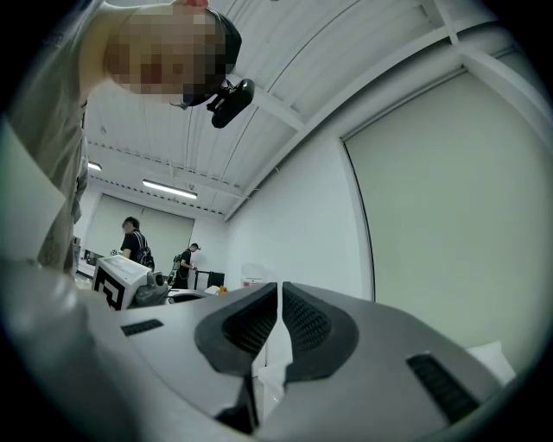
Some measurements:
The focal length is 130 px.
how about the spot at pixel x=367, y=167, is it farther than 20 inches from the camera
Yes.
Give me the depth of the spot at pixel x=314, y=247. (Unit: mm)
1018
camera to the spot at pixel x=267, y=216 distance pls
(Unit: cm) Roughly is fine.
187
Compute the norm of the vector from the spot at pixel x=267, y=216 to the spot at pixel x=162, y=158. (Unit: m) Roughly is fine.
2.22
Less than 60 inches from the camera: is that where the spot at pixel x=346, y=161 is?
Yes.
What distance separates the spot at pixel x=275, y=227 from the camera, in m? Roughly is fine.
1.61
